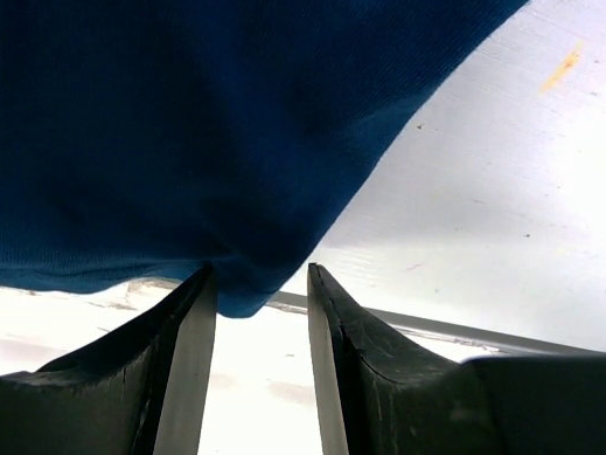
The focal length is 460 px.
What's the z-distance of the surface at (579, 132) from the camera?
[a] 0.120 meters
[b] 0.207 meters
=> [a] 0.120 meters
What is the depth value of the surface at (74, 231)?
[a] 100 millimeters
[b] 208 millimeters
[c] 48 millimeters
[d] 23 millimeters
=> [a] 100 millimeters
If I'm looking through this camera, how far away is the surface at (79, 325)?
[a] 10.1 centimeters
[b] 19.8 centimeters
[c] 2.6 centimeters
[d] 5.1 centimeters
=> [b] 19.8 centimeters
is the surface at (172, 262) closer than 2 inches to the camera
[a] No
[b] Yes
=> [a] No
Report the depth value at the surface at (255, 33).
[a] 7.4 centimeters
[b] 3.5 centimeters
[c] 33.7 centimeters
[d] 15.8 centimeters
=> [a] 7.4 centimeters
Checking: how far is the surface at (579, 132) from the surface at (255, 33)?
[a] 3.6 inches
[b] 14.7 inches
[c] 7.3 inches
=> [a] 3.6 inches
